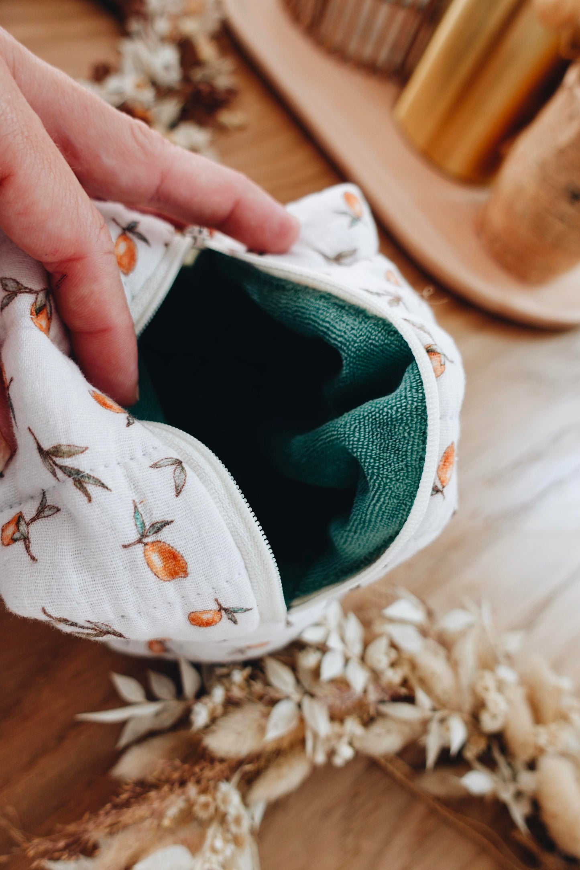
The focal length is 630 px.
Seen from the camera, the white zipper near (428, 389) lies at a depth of 18.7 cm.
